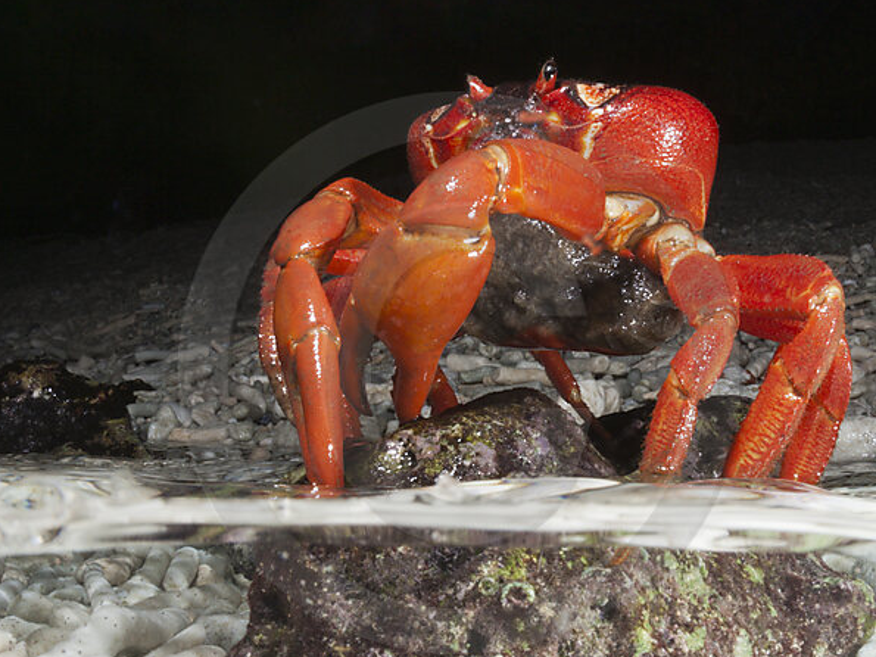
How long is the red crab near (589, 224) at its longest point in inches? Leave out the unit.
7.1
